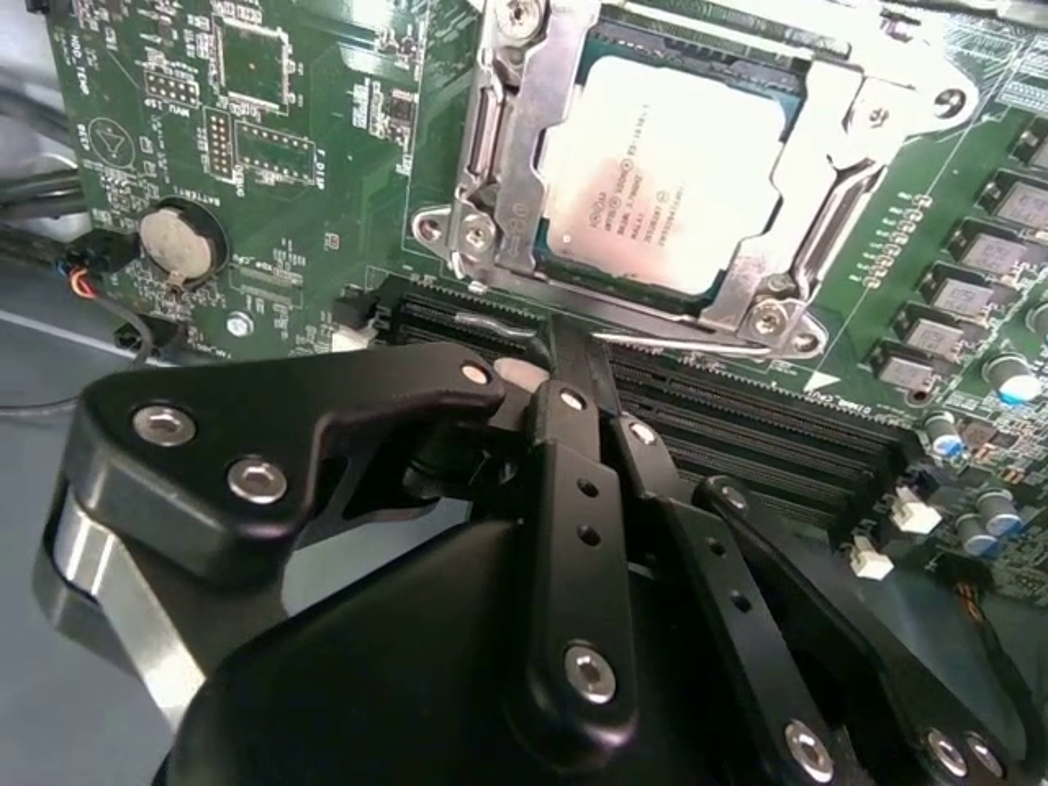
Query: At what distance from the camera does the cpu @ (655, 172) appear? Tell me briefly.
Result: Depth: 0.133 m.
Query: How far should the jaws open to grab the cpu @ (655, 172)? Tell me briefly.
Result: 0.049 m, roughly.
Query: Where along the depth axis is the coin battery @ (182, 244), counting from the camera? Tell me briefly.
Result: Roughly 0.169 m.
